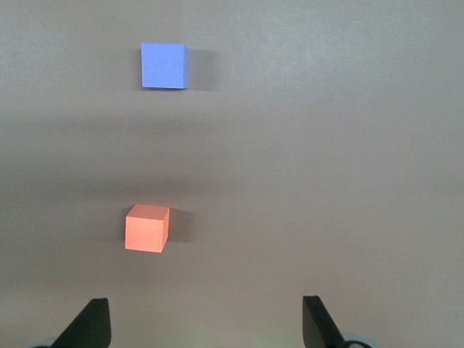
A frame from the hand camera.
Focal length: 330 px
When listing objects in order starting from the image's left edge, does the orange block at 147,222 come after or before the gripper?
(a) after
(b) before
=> b
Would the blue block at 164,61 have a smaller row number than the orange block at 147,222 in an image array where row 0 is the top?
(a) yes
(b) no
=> a
